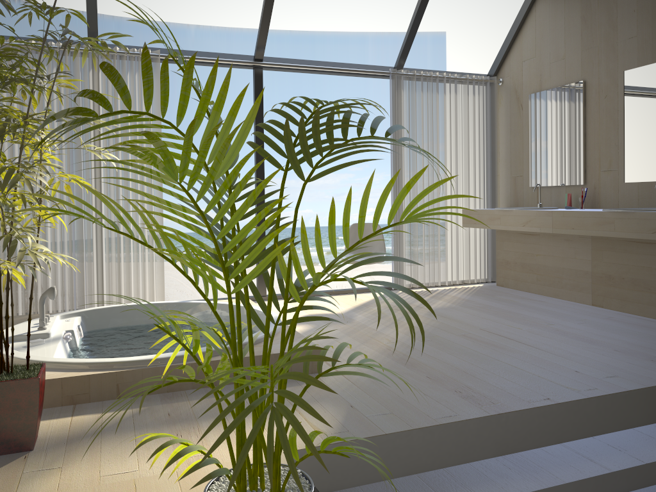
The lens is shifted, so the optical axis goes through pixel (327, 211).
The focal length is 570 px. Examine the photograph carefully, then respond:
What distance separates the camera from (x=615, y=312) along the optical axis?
14.1ft

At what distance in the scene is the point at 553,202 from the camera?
511 centimetres

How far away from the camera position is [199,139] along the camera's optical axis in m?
14.9

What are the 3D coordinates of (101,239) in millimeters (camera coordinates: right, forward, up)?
(-1761, 4411, -212)

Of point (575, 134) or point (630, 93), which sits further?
point (575, 134)

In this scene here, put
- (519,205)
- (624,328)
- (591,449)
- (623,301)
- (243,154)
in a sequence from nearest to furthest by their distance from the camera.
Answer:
1. (591,449)
2. (624,328)
3. (623,301)
4. (519,205)
5. (243,154)

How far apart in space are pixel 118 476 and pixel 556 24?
4895mm

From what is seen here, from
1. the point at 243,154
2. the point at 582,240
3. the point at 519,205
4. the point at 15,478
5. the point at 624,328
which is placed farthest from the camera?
the point at 243,154

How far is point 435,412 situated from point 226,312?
79.8 inches

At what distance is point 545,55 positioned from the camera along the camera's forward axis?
17.0ft

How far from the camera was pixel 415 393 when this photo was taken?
256 centimetres

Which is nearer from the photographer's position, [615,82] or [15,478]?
[15,478]

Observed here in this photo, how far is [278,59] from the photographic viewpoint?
16.6ft

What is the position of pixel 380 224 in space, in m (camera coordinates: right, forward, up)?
(1.47, 15.79, -0.35)

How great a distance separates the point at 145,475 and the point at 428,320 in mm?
2617

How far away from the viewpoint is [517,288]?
5.39 metres

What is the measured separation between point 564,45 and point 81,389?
4574mm

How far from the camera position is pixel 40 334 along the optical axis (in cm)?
316

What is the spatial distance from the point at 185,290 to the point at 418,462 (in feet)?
43.8

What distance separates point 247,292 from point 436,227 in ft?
14.4

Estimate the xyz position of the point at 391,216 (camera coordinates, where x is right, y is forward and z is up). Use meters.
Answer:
(0.14, 1.22, -0.01)

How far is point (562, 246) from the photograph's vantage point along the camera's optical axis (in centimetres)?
484

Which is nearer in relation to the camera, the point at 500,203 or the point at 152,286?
the point at 152,286
